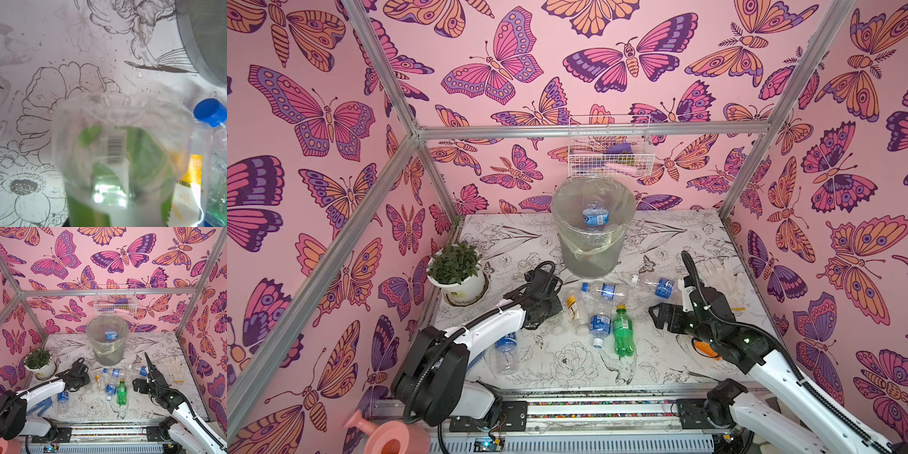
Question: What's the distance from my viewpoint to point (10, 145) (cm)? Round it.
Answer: 12 cm

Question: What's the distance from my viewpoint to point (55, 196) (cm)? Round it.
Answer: 13 cm

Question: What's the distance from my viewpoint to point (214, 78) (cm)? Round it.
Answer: 17 cm

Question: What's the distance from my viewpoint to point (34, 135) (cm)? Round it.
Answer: 12 cm

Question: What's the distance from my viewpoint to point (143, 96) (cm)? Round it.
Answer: 16 cm

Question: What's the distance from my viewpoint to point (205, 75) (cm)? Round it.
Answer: 18 cm

